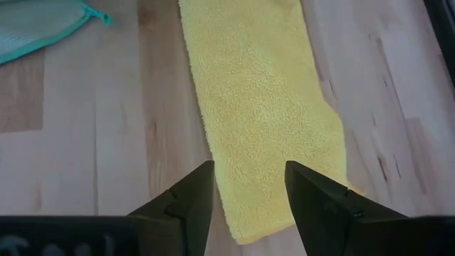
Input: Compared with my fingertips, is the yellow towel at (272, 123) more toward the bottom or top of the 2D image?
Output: top
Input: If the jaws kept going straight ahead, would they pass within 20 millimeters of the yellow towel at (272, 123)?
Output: no
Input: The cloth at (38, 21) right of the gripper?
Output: no
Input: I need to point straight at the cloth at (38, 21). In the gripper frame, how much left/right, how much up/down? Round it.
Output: left by 8 inches / up by 3 inches
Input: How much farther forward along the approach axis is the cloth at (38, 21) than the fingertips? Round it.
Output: 6 inches
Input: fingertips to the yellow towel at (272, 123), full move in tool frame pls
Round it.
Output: right by 1 inch, down by 1 inch, forward by 5 inches
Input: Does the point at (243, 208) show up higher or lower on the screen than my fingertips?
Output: lower
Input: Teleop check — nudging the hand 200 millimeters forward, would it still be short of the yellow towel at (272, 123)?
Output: no
